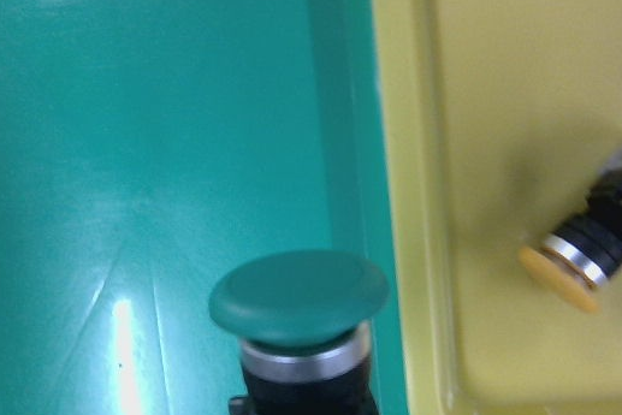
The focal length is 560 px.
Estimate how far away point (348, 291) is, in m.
0.119
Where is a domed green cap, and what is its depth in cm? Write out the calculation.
Location: (292, 298)
Endpoints: (211, 298), (385, 298)
Apparent size = 385 - 211 = 174 px
Actual size ≈ 3.9 cm
Depth = focal length * actual size / apparent size = 560 * 3.9 / 174 = 12.6 cm
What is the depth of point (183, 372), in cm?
27.8
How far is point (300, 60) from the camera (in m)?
0.251
